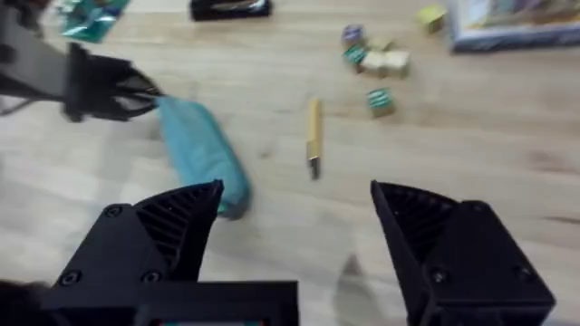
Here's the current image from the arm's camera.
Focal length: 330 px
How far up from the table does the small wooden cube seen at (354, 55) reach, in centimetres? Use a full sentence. As it sits, the small wooden cube seen at (354, 55) is 3.0 centimetres tall.
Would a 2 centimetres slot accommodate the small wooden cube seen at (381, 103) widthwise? No
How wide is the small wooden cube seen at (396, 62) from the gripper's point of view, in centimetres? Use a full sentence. Measured across, the small wooden cube seen at (396, 62) comes to 3.6 centimetres.
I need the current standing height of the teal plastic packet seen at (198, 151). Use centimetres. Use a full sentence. The teal plastic packet seen at (198, 151) rises 9.2 centimetres from the table.
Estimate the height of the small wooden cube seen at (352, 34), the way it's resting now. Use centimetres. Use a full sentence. In this pose, the height of the small wooden cube seen at (352, 34) is 3.0 centimetres.
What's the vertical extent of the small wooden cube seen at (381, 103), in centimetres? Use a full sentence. The small wooden cube seen at (381, 103) rises 3.2 centimetres from the table.
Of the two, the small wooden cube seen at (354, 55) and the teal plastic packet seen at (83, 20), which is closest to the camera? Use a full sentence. From the camera's viewpoint, the closer of the small wooden cube seen at (354, 55) and the teal plastic packet seen at (83, 20) is the small wooden cube.
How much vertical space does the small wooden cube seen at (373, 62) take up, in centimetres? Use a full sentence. The small wooden cube seen at (373, 62) stands 3.0 centimetres high.
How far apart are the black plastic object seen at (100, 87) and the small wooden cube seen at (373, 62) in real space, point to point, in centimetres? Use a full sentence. The small wooden cube seen at (373, 62) lies at a distance from the black plastic object seen at (100, 87) of about 40.5 centimetres.
